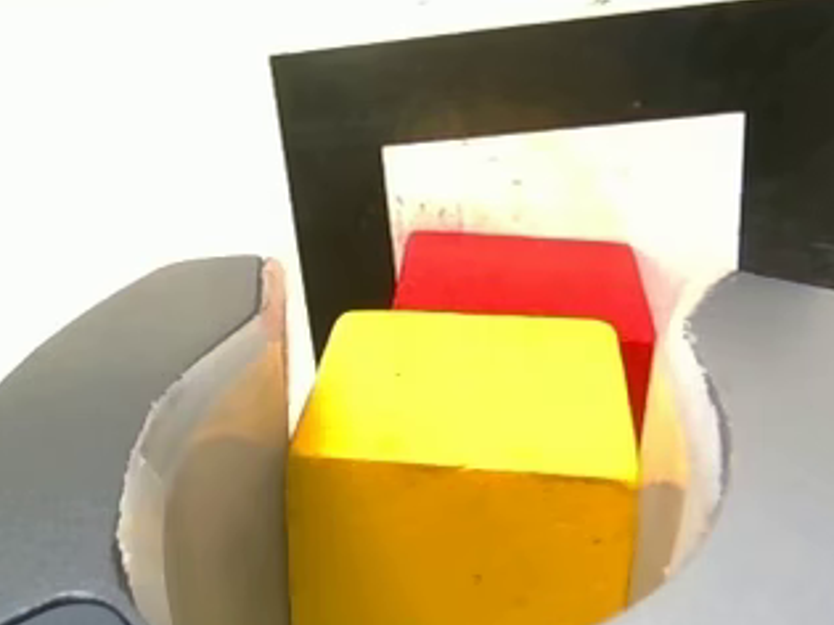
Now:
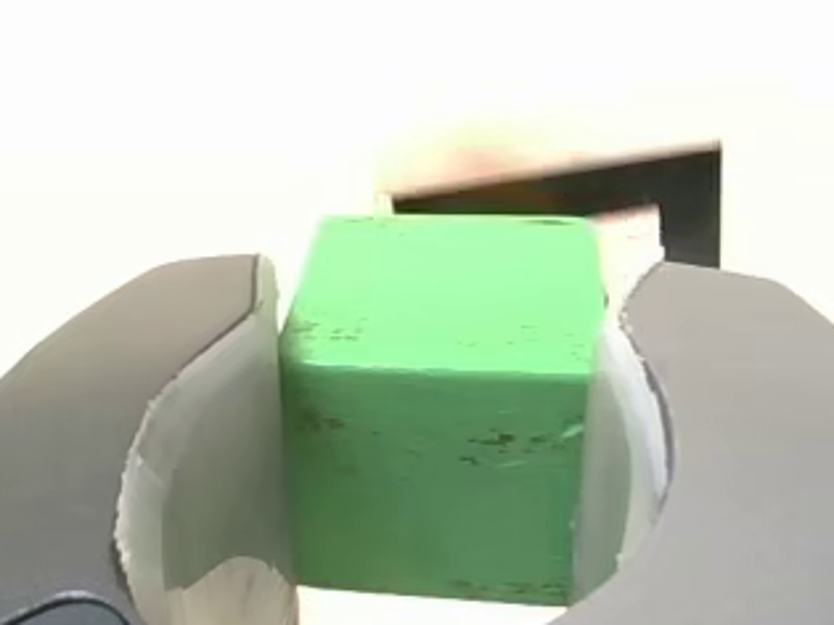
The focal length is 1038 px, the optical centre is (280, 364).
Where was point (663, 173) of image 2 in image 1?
[753, 36]
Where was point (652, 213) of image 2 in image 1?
[729, 113]
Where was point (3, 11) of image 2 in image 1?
out of view
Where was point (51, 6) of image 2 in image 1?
out of view
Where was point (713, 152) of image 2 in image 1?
out of view
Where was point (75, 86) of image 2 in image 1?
out of view
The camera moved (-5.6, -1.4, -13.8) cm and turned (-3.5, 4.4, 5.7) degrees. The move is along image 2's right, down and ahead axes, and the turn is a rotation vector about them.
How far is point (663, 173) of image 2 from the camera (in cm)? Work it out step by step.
Same point in image 1: (753, 36)
Lens distortion: small
Without the rotation = (753, 36) rotated by (3.5, -4.4, -5.7) degrees = (632, -65)
Shift in y = -65 - 173 = -238 px
Pixels from centre = -65 - 364 = -429 px
Depth = (focal length * move down - pixels from centre * move ahead) / shift = (1038 * (-1.4) - (-429) * (-13.8)) / (-238) = (-1453.2 - 5920.2) / (-238) = -7373.4 / (-238) = 31.0 cm
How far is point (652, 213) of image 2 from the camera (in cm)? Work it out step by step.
Same point in image 1: (729, 113)
Lens distortion: small
Without the rotation = (729, 113) rotated by (3.5, -4.4, -5.7) degrees = (615, 14)
Shift in y = 14 - 213 = -199 px
Pixels from centre = 14 - 364 = -350 px
Depth = (focal length * move down - pixels from centre * move ahead) / shift = (1038 * (-1.4) - (-350) * (-13.8)) / (-199) = (-1453.2 - 4830) / (-199) = -6283.2 / (-199) = 31.6 cm
